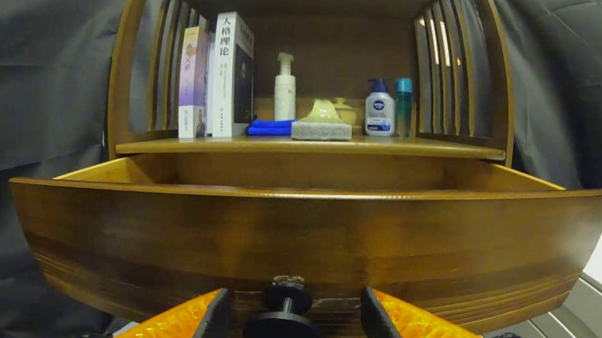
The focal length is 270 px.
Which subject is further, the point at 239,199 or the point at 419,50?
the point at 419,50

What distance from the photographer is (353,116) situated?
53.9 cm

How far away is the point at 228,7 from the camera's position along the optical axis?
1.771 ft

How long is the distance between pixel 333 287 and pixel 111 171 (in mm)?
299

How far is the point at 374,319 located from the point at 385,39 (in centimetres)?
70.5

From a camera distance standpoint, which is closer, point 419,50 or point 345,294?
point 345,294

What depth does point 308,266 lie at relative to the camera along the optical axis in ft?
0.464

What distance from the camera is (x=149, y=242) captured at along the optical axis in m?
0.145

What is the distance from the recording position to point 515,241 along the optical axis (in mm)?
134

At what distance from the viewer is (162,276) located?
0.150 m

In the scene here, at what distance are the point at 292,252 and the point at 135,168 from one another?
302mm

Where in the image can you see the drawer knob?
[283, 323]

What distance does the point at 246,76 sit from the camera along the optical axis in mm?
526

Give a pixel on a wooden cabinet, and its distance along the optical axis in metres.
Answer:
(312, 43), 0.619 metres

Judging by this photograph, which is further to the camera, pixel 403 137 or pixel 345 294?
pixel 403 137

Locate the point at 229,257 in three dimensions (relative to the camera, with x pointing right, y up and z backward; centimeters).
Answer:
(-4.0, -5.7, -14.3)

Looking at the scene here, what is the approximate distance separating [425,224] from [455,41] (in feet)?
1.488

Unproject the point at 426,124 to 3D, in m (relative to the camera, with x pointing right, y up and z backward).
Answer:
(0.290, 0.121, -0.578)

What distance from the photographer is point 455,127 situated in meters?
0.433

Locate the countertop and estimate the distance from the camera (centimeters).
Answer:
(312, 145), 30.3 centimeters
